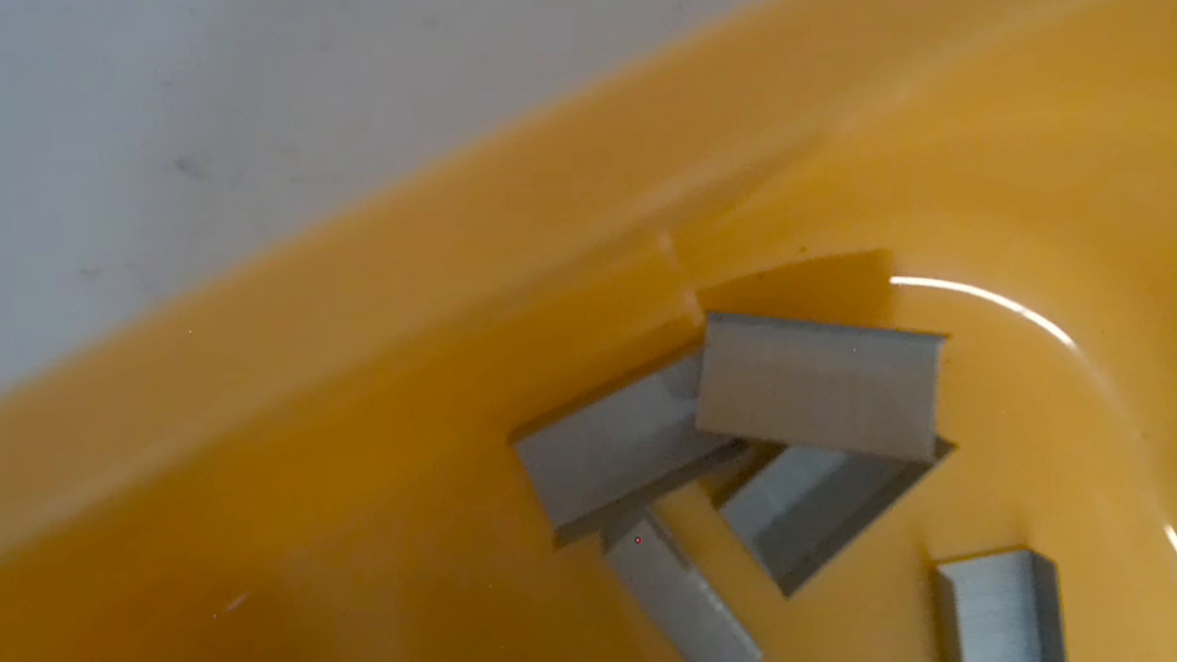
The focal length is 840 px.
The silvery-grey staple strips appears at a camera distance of 9 centimetres.
